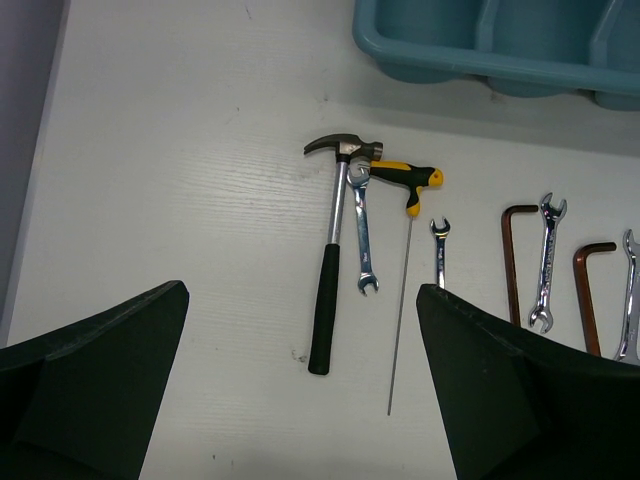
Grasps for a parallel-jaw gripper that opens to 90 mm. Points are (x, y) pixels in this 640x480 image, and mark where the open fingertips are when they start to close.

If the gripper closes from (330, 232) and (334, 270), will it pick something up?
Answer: No

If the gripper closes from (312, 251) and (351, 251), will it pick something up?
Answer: Yes

